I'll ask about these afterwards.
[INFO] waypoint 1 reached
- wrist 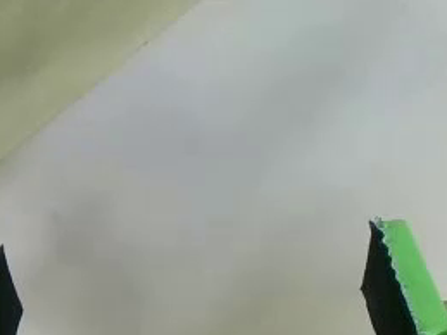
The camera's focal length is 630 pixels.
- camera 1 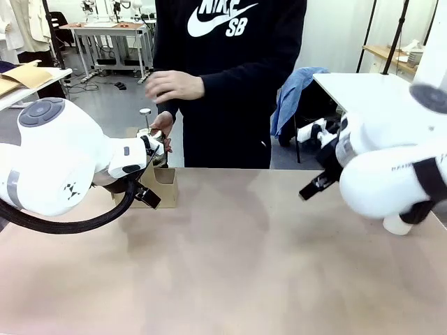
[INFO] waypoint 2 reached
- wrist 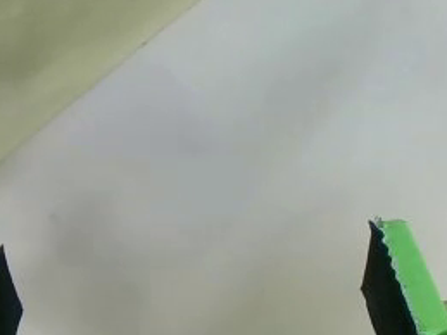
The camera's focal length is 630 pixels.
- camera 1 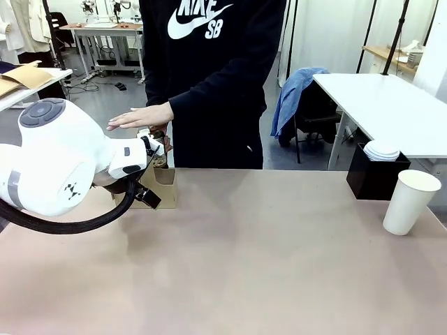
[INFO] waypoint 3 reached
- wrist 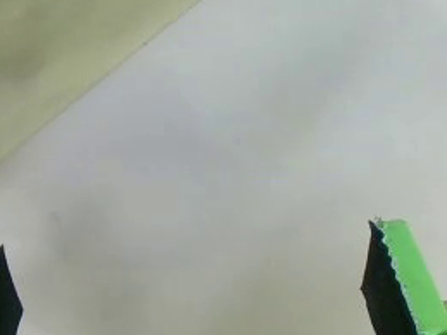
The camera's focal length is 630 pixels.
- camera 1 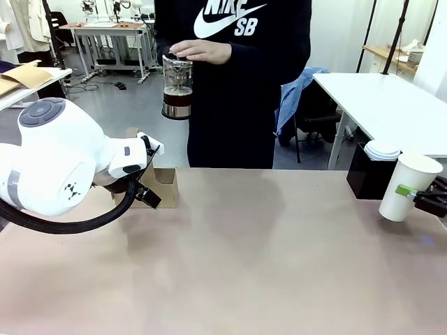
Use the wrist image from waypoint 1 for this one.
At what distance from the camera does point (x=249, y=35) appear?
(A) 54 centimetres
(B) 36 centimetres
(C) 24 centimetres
(C) 24 centimetres

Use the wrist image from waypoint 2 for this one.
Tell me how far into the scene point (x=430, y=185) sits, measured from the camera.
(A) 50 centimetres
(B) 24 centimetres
(B) 24 centimetres

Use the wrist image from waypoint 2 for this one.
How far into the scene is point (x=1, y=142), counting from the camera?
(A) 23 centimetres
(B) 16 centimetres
(A) 23 centimetres

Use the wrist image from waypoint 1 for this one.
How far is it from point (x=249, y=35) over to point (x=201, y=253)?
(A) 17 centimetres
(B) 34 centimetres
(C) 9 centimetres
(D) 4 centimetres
(C) 9 centimetres

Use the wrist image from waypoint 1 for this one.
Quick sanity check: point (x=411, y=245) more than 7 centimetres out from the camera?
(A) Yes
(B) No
(A) Yes

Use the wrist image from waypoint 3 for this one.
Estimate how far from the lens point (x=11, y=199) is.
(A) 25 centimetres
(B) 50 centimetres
(A) 25 centimetres

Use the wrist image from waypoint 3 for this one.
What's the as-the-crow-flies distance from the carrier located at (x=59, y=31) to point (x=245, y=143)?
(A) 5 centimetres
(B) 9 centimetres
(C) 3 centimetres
(B) 9 centimetres

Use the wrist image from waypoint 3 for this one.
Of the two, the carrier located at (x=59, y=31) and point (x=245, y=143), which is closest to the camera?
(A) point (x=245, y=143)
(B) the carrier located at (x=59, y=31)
(B) the carrier located at (x=59, y=31)

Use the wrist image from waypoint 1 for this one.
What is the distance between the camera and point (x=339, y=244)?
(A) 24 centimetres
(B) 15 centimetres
(A) 24 centimetres

